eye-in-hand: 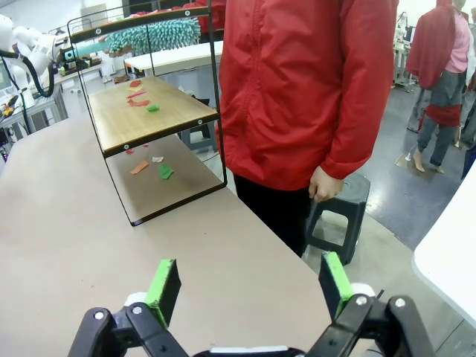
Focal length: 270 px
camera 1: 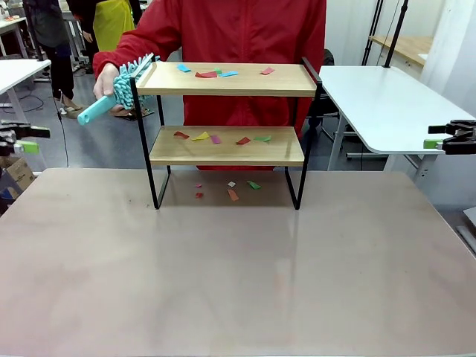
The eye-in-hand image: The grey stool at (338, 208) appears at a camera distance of 1.193 metres.
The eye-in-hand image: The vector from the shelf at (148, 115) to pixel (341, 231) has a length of 1.339 metres.
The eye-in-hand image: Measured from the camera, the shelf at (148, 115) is 0.462 metres away.
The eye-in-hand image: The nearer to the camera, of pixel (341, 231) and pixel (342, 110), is pixel (342, 110).
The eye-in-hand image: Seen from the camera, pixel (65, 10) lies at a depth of 3.645 metres.
